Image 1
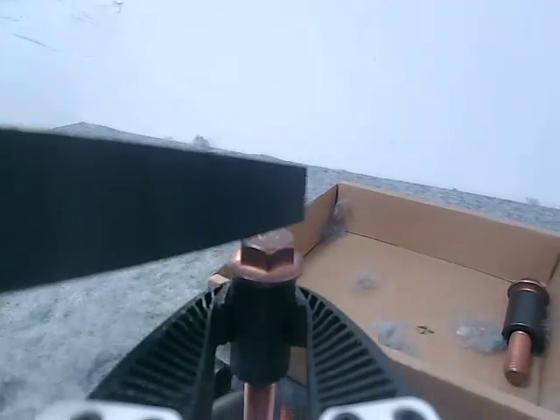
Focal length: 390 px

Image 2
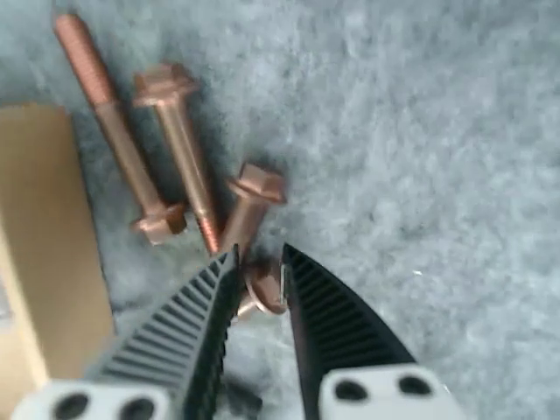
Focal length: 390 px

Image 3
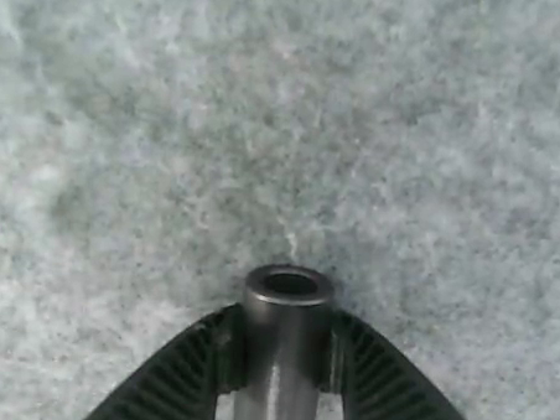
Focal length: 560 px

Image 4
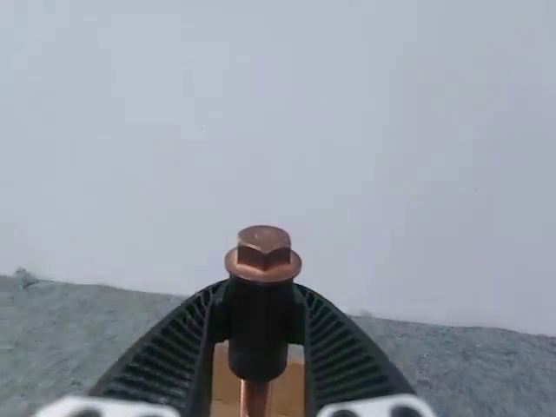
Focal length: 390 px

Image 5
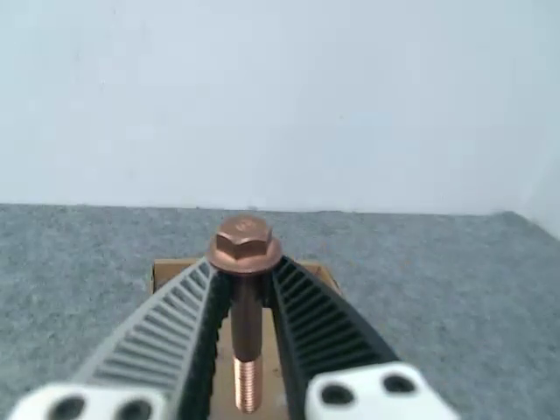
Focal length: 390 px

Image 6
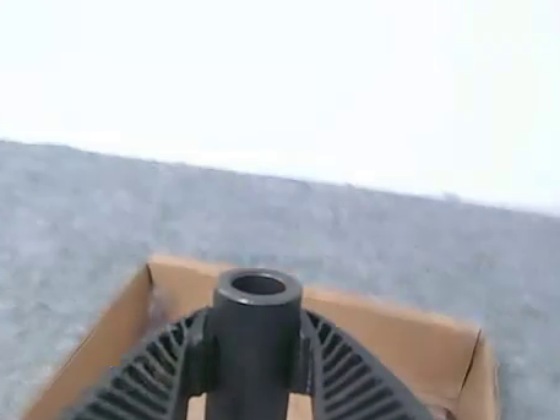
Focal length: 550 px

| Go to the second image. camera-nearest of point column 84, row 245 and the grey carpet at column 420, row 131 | The grey carpet at column 420, row 131. |
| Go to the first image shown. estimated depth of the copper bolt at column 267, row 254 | 4.3 in. |
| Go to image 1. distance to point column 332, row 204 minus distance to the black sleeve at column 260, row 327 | 7.4 in. |
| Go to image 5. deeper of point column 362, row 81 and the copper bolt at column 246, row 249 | Point column 362, row 81. |
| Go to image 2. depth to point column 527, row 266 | 5.2 in. |
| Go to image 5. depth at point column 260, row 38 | 19.2 in. |
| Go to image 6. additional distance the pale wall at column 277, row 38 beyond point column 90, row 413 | 9.7 in. |
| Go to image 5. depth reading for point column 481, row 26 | 21.0 in. |
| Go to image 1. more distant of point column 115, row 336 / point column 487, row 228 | Point column 487, row 228. |
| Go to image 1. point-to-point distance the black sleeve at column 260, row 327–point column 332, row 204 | 7.7 in. |
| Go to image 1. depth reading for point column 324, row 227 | 11.9 in. |
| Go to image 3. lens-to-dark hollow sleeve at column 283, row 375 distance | 4.4 in. |
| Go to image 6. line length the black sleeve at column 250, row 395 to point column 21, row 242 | 10.5 in. |
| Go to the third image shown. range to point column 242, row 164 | 4.6 in. |
